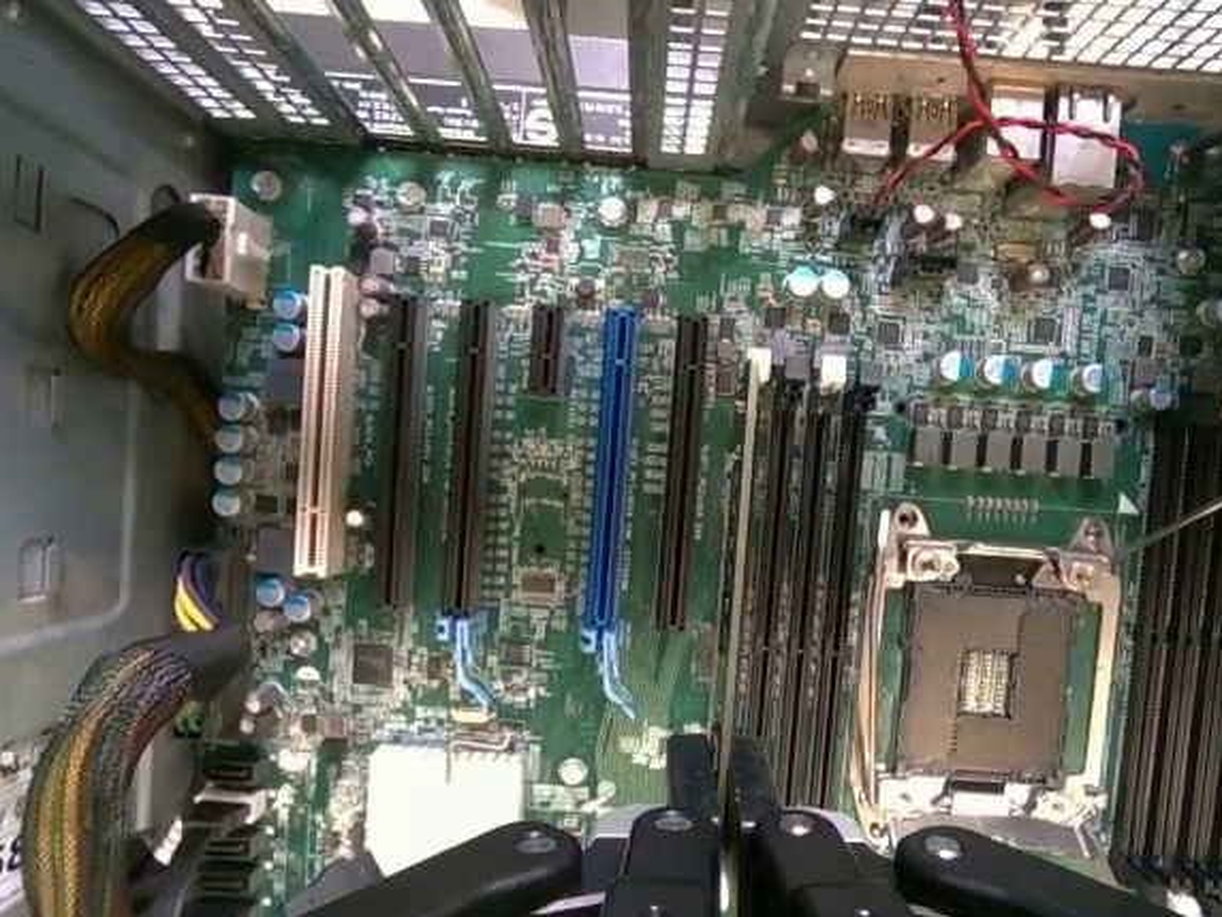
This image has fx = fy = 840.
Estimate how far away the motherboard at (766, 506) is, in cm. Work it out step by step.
Real span ≈ 27.2 cm
Edge pixels: (221, 531), (1147, 490)
Span in pixels = sqrt((1147 - 221)^2 + (531 - 490)^2) = 927 px
Distance from the camera = focal length * real span / span in pixels = 840 * 27.2 / 927 = 24.6 cm
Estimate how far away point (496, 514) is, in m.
0.245
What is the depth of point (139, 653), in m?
0.174
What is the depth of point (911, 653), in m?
0.248
